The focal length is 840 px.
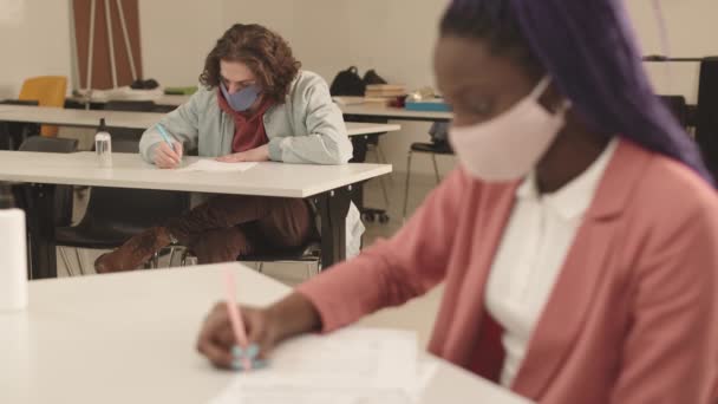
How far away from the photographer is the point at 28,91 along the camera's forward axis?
22.4ft

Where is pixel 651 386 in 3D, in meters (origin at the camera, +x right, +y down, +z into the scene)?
(0.37, 0.23, 1.07)

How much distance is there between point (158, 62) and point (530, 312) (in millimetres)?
7863

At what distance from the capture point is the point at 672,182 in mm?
1084

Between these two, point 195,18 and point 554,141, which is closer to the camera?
point 554,141

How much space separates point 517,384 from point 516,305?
11 centimetres

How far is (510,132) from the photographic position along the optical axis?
1.14m

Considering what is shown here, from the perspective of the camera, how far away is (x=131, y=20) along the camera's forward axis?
8234mm

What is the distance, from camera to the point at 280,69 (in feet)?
10.3

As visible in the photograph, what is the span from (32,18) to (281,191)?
5547 mm

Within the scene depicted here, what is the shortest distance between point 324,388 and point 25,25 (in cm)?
694

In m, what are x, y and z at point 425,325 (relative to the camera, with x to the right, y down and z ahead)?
(0.26, 0.48, 3.29)

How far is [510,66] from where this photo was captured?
1094mm

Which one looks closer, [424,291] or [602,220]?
[602,220]

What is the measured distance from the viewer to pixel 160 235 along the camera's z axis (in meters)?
3.12

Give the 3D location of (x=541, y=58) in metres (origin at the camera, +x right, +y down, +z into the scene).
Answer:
(0.23, -0.18, 1.07)

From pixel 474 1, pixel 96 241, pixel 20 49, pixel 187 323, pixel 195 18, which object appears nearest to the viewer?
pixel 474 1

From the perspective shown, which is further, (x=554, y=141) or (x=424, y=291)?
(x=424, y=291)

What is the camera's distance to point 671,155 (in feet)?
3.74

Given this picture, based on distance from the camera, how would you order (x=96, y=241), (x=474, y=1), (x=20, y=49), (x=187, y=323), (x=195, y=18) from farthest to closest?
(x=195, y=18), (x=20, y=49), (x=96, y=241), (x=187, y=323), (x=474, y=1)

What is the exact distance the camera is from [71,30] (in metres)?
7.67

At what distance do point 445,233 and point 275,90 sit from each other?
1.91 meters

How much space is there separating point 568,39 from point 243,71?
86.7 inches
